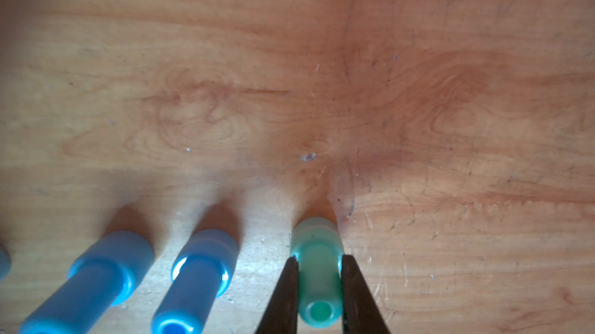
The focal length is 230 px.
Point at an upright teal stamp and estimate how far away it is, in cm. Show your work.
Pixel: (317, 272)
Edges: (316, 217), (316, 328)
Apparent size = 328 - 217 = 111 px
True size ≈ 4.3 cm
Depth = focal length × true size / apparent size = 230 × 4.3 / 111 = 8.9 cm
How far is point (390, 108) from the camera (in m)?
0.111
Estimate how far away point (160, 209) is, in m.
0.110
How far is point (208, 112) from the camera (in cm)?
10.2
